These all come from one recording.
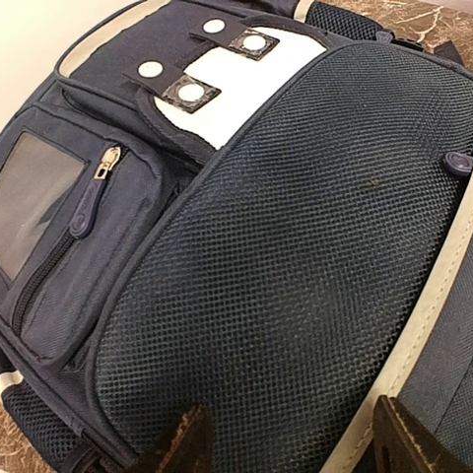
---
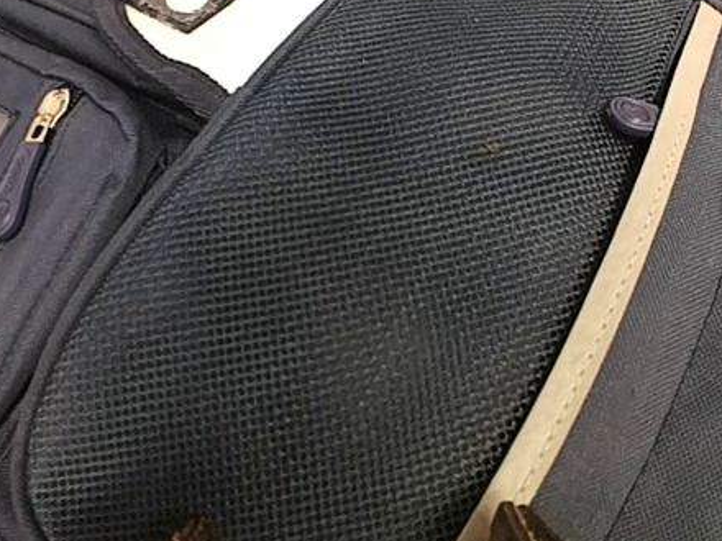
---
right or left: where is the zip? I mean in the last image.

left

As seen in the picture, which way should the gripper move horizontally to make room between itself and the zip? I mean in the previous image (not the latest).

right

